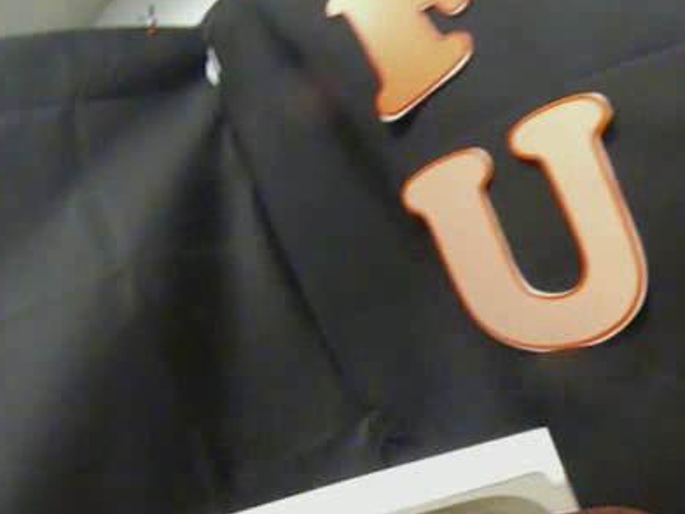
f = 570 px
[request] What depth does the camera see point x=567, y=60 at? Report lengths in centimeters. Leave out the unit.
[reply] 58.6
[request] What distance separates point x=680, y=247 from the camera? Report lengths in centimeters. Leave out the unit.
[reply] 51.6
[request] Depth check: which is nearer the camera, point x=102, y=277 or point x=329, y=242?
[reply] point x=102, y=277
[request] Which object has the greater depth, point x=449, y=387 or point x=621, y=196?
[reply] point x=449, y=387
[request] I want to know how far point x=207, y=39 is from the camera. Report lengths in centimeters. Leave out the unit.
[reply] 116.6
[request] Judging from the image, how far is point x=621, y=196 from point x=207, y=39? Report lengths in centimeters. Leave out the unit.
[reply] 99.8
